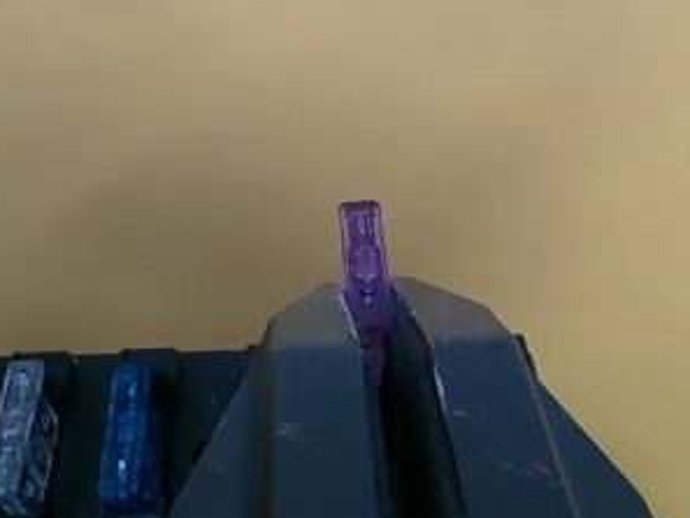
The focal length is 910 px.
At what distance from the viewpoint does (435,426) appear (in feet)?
0.233

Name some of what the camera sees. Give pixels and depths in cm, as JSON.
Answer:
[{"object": "purple fuse", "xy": [361, 256], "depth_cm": 9.9}]

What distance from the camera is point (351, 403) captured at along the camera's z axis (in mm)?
70

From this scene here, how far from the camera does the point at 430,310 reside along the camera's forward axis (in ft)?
0.280

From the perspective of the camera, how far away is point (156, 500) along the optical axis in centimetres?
12.5

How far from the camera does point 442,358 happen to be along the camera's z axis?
0.075 meters

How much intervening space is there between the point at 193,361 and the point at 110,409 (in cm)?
1.7

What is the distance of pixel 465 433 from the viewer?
0.069m

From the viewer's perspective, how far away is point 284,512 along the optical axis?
0.203 ft

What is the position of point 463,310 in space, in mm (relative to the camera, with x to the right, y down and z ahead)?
(11, 5, 86)

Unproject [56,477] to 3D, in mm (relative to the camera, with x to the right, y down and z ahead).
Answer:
(-41, 31, 131)

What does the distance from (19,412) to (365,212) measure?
0.059 m

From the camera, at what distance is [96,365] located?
0.467 feet
